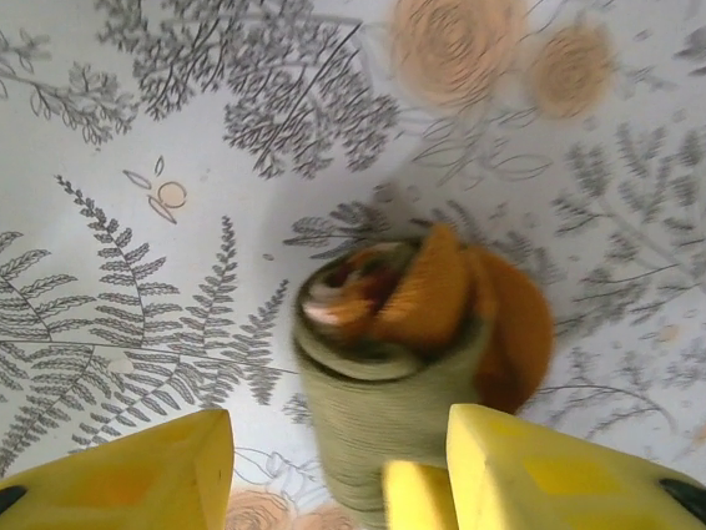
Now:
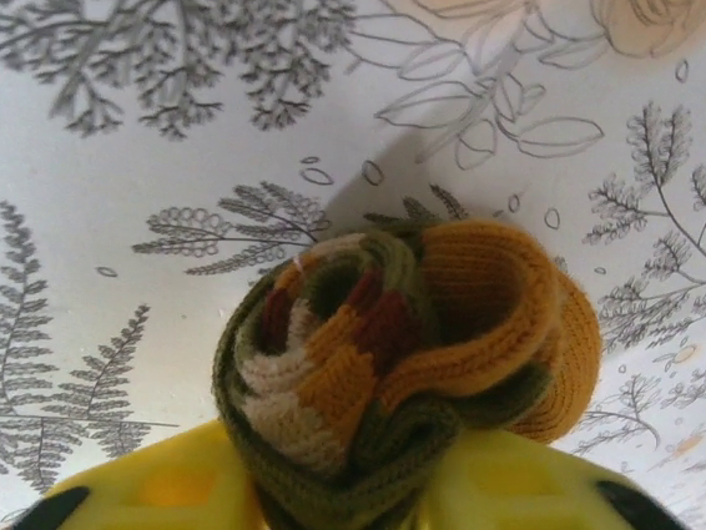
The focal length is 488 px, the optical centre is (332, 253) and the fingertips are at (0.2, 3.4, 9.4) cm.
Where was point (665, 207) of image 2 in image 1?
[608, 210]
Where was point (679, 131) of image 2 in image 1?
[599, 159]
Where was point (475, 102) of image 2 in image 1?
[467, 150]
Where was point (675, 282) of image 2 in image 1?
[635, 268]
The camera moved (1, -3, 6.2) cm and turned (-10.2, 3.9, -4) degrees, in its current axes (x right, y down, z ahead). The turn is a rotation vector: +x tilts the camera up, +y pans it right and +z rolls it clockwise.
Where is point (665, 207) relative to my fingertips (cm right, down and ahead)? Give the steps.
In image 1: (608, 210)
Lens distortion: small
Corrected for the turn = (608, 210) rotated by (10.2, -3.9, 4) degrees = (578, 142)
Parallax in x = 578 - 665 = -87 px
Pixels from centre = 578 - 332 = 246 px
Depth = (focal length · move right - pixels from centre · move ahead) / parallax = (488 · 1 - 246 · 6.2) / (-87) = (488 - 1525.2) / (-87) = -1037.2 / (-87) = 11.9 cm
Right of the camera = (x - centre x) · depth / focal length = (665 - 332) · 11.9 / 488 = 8.1 cm
Down from the camera = (y - centre y) · depth / focal length = (207 - 253) · 11.9 / 488 = -1.1 cm
From the fingertips = (right, down, depth) - fingertips = (8.1, -1.1, 11.9) - (0.2, 3.4, 9.4) = (7.9, -4.5, 2.5) cm
Between the fingers? no
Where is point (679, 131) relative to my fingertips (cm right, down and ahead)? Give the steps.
In image 1: (599, 159)
Lens distortion: small
Corrected for the turn = (599, 159) rotated by (10.2, -3.9, 4) degrees = (578, 88)
Parallax in x = 578 - 679 = -101 px
Pixels from centre = 578 - 332 = 246 px
Depth = (focal length · move right - pixels from centre · move ahead) / parallax = (488 · 1 - 246 · 6.2) / (-101) = (488 - 1525.2) / (-101) = -1037.2 / (-101) = 10.3 cm
Right of the camera = (x - centre x) · depth / focal length = (679 - 332) · 10.3 / 488 = 7.3 cm
Down from the camera = (y - centre y) · depth / focal length = (131 - 253) · 10.3 / 488 = -2.6 cm
From the fingertips = (right, down, depth) - fingertips = (7.3, -2.6, 10.3) - (0.2, 3.4, 9.4) = (7.1, -6.0, 0.9) cm
Between the fingers? no
